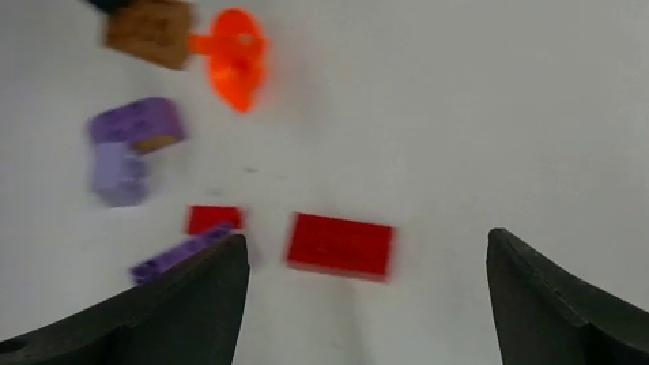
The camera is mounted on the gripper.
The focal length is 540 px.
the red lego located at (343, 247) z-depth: 32 cm.
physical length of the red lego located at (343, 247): 6 cm.
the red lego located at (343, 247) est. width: 3 cm.
